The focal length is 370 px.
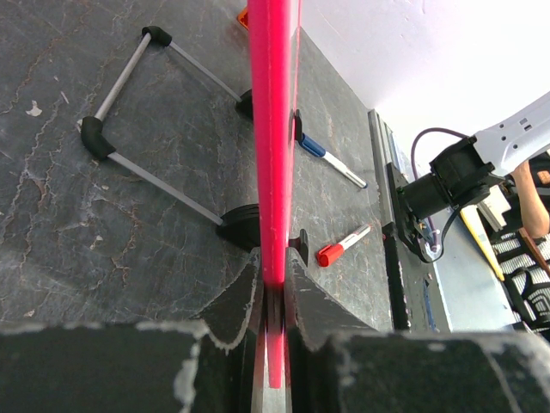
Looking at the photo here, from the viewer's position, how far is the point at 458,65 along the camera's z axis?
76.2 centimetres

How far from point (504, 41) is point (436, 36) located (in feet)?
0.426

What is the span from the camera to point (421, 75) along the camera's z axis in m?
0.783

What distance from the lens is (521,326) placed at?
0.841 m

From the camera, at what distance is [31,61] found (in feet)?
0.682

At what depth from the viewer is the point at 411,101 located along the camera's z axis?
825 mm

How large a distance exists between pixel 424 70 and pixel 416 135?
0.155 metres

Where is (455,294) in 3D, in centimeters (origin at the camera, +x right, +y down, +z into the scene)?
(29.7, 14.5, 60.5)

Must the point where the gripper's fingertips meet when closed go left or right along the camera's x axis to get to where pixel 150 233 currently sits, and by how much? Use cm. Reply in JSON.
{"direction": "left", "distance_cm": 7.1}

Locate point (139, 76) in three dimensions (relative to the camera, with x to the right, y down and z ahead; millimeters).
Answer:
(-98, -95, 272)

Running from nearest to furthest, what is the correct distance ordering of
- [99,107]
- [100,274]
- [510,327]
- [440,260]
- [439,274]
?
[100,274]
[99,107]
[439,274]
[440,260]
[510,327]

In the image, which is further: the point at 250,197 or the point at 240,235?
the point at 250,197

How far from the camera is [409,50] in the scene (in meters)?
0.752

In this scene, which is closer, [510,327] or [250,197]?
[250,197]

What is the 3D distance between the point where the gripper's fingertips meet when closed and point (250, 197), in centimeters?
15.7

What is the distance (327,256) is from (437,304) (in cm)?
27.1

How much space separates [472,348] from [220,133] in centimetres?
29.7

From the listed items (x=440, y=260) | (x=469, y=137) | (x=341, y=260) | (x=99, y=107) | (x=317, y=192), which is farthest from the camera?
(x=440, y=260)

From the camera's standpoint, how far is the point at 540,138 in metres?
0.465

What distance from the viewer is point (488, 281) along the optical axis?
0.869m

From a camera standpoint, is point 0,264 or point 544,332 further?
point 544,332

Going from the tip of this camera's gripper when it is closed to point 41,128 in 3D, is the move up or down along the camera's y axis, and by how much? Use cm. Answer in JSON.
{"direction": "up", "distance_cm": 5.9}

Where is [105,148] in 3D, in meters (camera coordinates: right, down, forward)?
(-0.096, -0.033, 0.211)

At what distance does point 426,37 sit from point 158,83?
0.640 meters

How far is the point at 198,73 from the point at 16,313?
0.252 meters

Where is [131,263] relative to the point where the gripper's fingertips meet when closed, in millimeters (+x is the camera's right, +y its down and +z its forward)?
(-75, 11, 44)

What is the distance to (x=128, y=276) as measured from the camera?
7.43 inches
